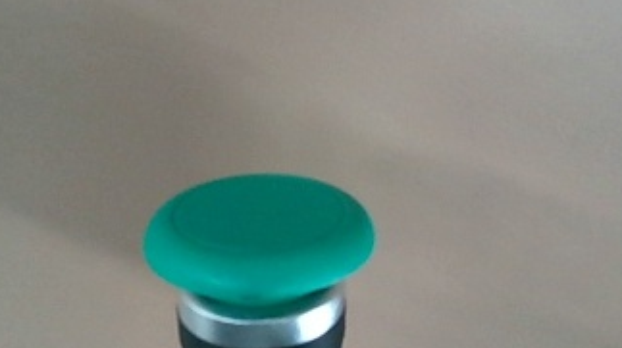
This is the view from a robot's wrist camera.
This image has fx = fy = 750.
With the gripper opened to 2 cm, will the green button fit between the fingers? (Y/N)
N
